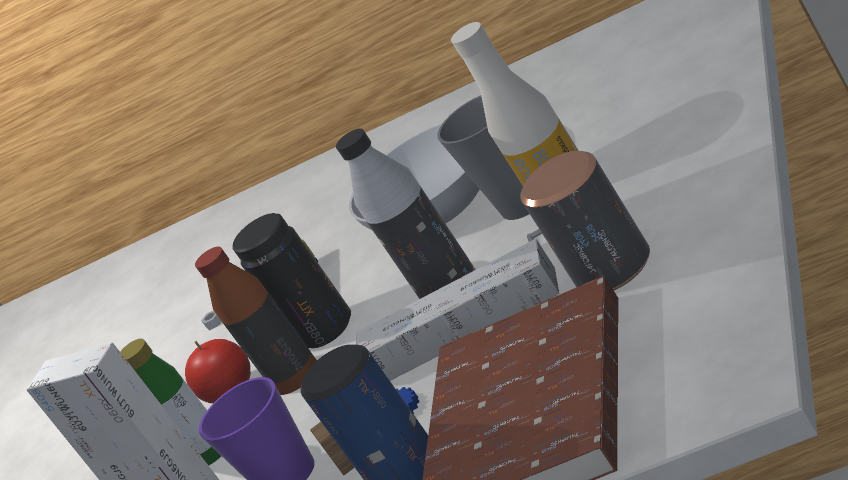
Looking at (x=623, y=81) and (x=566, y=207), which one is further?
(x=623, y=81)

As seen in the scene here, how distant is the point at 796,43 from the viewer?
233.7 cm

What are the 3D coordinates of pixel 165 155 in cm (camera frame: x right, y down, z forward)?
(-30.5, -10.0, 248.8)

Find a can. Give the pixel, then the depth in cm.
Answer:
(585,220), 180.3 cm

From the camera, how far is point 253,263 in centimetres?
200.3

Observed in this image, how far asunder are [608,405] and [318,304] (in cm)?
43.6

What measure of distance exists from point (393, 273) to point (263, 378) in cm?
26.7

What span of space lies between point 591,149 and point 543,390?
0.42 meters

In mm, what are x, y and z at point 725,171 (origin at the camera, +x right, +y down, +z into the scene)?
(272, -62, 1902)

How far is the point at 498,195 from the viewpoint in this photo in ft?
6.65

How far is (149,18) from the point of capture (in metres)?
2.39

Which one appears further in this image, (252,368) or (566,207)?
(252,368)

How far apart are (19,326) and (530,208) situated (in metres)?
0.91

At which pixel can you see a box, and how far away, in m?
[460,309], 1.891 m

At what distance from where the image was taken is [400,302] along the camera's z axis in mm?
2036

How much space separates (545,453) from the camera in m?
1.65

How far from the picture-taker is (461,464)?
169.9cm

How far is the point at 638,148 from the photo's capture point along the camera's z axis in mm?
2027

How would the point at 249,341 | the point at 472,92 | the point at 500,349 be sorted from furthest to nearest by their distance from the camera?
the point at 472,92 > the point at 249,341 > the point at 500,349
